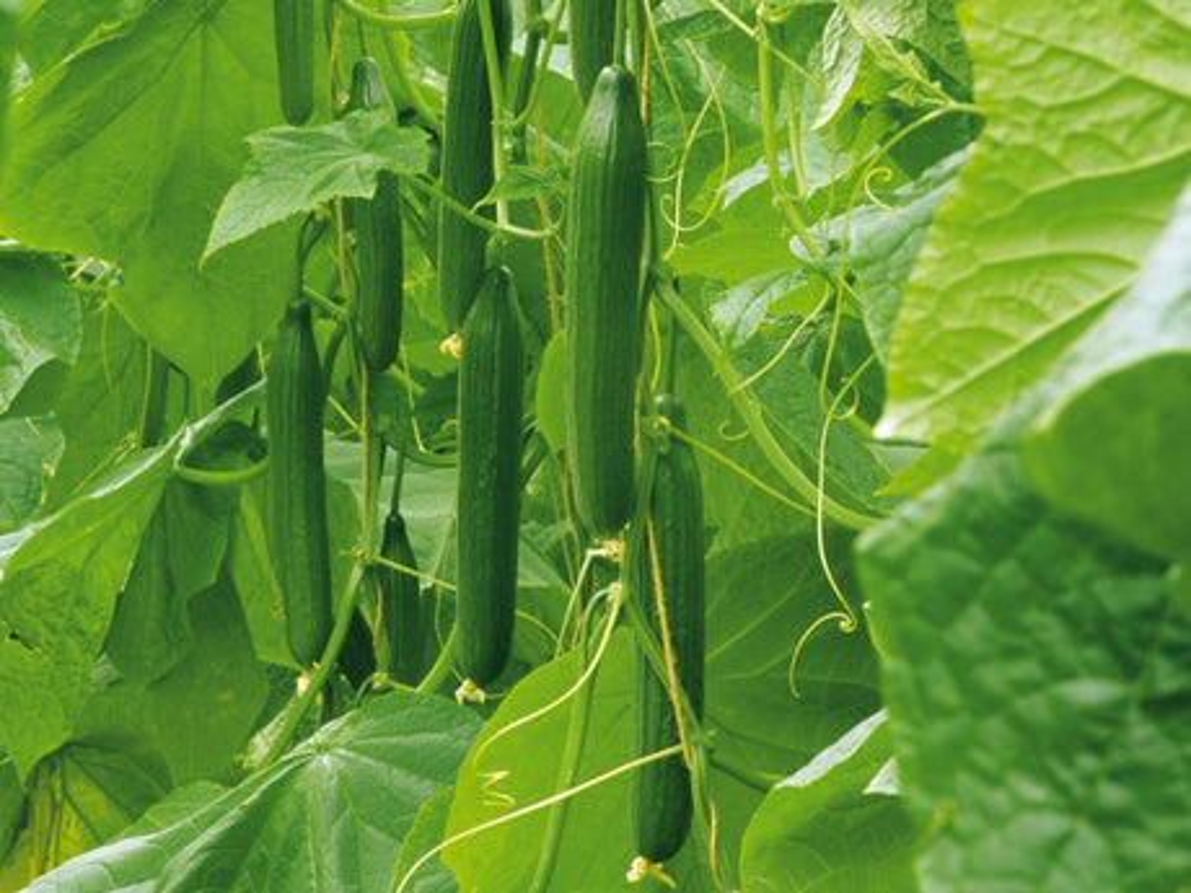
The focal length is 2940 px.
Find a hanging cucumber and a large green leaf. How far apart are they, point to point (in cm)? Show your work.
Hanging cucumber: pixel (679, 627), depth ≈ 182.5 cm
Large green leaf: pixel (314, 172), depth ≈ 198.8 cm
Offset in the image plane ≈ 38.4 cm
Depth offset = 198.8 − 182.5 = 16.3 cm
Distance = √(offset in the image plane² + depth offset²) = √(38.4² + 16.3²) = 41.7 cm
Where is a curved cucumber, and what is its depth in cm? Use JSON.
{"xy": [607, 301], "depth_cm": 174.4}
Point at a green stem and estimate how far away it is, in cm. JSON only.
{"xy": [754, 415], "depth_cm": 188.8}
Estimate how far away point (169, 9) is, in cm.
233.1
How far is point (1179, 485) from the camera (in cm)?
106.6
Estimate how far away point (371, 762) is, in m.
2.132
